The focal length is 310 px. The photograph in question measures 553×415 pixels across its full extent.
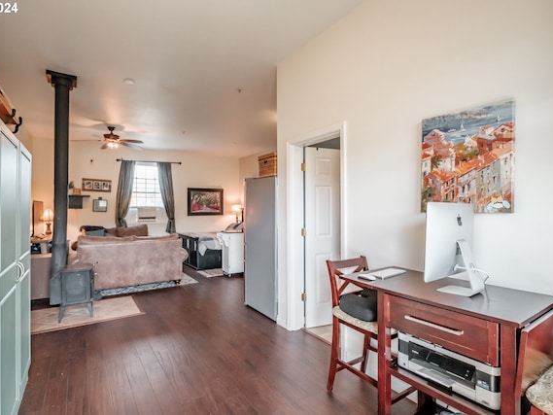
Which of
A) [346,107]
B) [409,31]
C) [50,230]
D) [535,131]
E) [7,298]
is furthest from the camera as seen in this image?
[50,230]

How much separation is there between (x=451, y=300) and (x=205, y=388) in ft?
6.25

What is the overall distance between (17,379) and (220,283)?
3.69 metres

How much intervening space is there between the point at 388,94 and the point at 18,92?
5.05 m

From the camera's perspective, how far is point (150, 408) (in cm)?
214

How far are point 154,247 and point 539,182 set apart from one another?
5.06 m

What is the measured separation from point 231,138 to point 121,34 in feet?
14.1

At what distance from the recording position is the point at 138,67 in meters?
3.71

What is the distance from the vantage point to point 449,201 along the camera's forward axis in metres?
1.93

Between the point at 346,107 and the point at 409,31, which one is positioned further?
the point at 346,107

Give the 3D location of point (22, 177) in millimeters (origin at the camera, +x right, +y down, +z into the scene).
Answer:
(-1793, -213, 2246)

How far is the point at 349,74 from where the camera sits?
8.87 feet

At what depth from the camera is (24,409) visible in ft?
7.04

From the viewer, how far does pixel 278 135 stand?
376 centimetres

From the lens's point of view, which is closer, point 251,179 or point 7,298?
point 7,298

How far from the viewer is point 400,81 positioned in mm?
2237

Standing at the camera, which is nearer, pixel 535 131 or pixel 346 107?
pixel 535 131

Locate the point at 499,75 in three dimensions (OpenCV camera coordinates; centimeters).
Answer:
(124, -74, 169)

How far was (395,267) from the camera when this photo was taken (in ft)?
7.29

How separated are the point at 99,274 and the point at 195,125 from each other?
10.5 ft

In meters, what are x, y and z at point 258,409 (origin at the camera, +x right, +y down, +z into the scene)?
(-0.12, 1.38, 2.12)

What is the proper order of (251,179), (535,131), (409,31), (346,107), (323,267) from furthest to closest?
(251,179), (323,267), (346,107), (409,31), (535,131)

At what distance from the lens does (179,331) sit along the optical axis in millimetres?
3490
